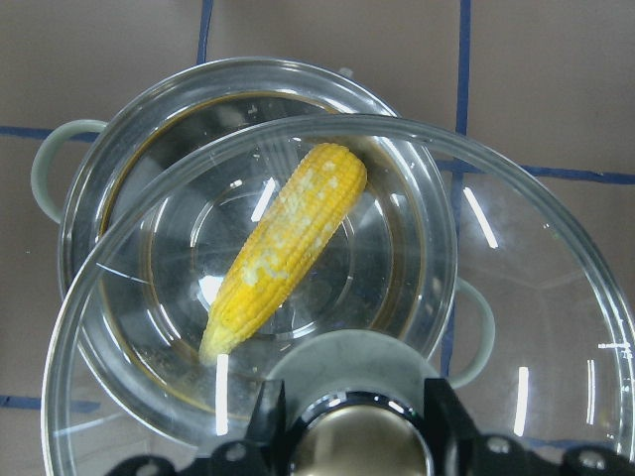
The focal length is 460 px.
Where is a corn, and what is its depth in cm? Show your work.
Location: (284, 249)
Edges: (203, 363), (349, 150)
Size in pixels = √((349 − 203)² + (363 − 150)²) = 258 px
True size ≈ 18.0 cm
Depth = focal length × true size / size in pixels = 460 × 18.0 / 258 = 32.1 cm
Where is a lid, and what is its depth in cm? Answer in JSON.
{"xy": [536, 328], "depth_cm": 41.4}
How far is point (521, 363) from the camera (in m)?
0.412
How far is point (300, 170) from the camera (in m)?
0.324
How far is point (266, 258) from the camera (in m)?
0.317
